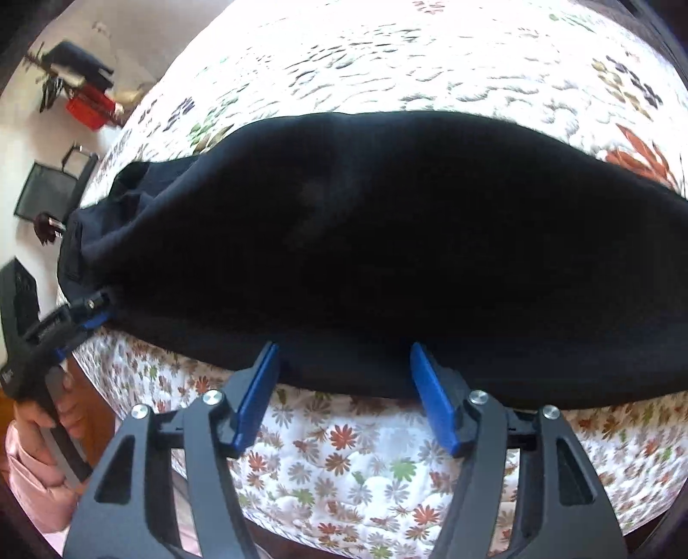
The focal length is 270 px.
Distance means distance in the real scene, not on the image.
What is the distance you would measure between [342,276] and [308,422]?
7.8cm

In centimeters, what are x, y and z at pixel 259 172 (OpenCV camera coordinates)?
(-4.1, -5.2, 11.3)

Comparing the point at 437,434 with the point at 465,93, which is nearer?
the point at 437,434

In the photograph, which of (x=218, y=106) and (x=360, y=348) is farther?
(x=218, y=106)

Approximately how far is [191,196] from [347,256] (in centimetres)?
9.3

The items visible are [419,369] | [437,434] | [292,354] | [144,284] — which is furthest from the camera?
[144,284]

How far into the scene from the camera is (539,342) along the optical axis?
9.0cm

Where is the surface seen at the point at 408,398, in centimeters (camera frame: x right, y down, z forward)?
(2.8, 5.1, 10.8)

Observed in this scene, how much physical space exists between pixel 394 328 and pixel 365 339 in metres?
0.014

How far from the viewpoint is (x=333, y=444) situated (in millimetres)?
116

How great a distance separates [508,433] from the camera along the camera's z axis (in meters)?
0.061

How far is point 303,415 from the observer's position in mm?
125

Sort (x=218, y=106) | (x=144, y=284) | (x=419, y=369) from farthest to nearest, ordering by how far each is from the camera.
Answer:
(x=218, y=106) > (x=144, y=284) > (x=419, y=369)

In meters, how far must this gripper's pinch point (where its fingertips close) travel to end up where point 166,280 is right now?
0.134

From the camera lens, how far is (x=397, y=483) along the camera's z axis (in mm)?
100

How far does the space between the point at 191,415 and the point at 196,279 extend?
0.103m

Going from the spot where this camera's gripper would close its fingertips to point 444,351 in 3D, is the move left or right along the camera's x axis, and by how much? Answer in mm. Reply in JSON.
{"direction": "right", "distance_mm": 42}

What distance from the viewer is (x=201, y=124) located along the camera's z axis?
233mm

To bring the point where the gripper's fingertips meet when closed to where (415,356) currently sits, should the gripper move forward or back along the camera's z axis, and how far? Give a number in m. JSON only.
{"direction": "back", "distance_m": 0.024}

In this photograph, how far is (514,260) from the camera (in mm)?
95

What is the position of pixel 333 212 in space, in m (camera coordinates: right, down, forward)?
(-0.006, -0.031, 0.112)

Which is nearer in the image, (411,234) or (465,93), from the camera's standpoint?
(411,234)

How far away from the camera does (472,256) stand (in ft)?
0.329

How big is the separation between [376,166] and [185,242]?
4.57 inches

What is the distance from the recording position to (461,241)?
0.330ft

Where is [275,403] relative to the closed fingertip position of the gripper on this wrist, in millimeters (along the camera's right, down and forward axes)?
(-40, 30, 2)

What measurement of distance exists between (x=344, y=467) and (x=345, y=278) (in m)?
0.096
